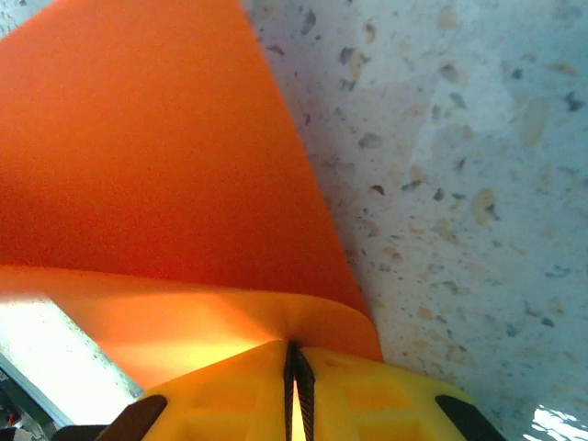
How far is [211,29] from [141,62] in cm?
1.8

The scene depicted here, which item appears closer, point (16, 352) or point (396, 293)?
point (396, 293)

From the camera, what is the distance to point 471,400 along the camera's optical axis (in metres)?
0.068

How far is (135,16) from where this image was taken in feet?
0.227

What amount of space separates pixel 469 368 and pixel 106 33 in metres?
0.097

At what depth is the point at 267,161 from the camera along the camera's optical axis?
0.070 m

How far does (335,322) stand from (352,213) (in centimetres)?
2.7

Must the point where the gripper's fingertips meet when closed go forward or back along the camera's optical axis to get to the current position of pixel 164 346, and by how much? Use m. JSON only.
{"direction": "forward", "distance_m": 0.030}

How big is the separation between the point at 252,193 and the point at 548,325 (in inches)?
2.21

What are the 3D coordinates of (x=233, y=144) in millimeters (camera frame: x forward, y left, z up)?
(71, 12, 16)

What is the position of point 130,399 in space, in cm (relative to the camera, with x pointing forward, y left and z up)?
(18.3, 8.5, -9.0)

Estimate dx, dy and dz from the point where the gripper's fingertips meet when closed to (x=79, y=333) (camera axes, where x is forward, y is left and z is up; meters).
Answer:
(0.092, 0.114, -0.022)

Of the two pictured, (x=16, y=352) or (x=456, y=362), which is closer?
(x=456, y=362)

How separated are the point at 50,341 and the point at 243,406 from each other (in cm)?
22.9

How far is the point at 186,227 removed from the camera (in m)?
0.084

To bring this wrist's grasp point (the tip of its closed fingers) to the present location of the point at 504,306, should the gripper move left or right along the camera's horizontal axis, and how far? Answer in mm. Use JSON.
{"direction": "right", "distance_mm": 32}

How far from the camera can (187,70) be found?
6.9cm

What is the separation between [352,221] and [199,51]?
42 mm

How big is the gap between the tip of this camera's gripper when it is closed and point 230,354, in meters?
0.026

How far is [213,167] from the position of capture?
0.075m

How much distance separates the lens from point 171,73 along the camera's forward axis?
7.0 centimetres

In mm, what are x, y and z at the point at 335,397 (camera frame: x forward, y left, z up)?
(62, -7, -30)

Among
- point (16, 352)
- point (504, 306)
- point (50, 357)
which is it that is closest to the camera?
point (504, 306)

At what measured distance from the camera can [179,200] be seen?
8.2 centimetres

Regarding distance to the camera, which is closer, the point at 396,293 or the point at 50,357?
the point at 396,293

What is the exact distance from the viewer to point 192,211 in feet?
0.268

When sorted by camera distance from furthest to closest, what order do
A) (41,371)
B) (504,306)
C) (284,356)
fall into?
(41,371) → (284,356) → (504,306)
